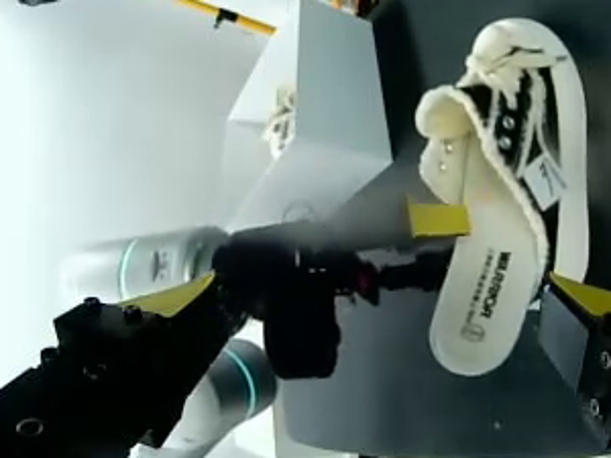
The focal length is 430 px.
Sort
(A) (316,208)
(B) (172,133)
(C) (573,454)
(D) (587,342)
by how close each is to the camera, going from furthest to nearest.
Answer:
(B) (172,133) > (A) (316,208) > (C) (573,454) > (D) (587,342)

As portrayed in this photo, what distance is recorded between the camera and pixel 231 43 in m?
1.922

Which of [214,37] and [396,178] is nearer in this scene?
[396,178]

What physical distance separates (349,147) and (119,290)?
0.325 metres

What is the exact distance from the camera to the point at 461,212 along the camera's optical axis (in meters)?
0.287

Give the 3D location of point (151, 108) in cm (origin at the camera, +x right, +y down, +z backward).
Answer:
(-67.8, -48.0, -172.6)

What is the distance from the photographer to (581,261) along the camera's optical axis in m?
0.264

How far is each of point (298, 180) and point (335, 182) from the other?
2.02 inches

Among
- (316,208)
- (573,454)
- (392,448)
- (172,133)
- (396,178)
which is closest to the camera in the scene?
(573,454)

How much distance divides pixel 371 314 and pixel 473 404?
203 millimetres

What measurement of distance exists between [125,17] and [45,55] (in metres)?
0.432

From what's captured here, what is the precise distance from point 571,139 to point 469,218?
0.349ft

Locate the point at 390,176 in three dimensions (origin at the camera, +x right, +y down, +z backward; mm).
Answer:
(110, -69, -554)

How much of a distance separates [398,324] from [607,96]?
1.110 feet

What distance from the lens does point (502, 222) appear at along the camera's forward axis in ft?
0.881

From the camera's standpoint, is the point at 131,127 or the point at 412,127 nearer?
the point at 412,127

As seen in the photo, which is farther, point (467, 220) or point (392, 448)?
point (392, 448)

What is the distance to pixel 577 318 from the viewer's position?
88 millimetres

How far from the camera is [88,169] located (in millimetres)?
1589

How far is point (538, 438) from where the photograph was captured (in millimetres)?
293

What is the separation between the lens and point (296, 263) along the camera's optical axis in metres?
0.300

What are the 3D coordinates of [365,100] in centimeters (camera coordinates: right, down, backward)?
(8.2, -17.8, -57.6)

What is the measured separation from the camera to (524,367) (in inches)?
12.64
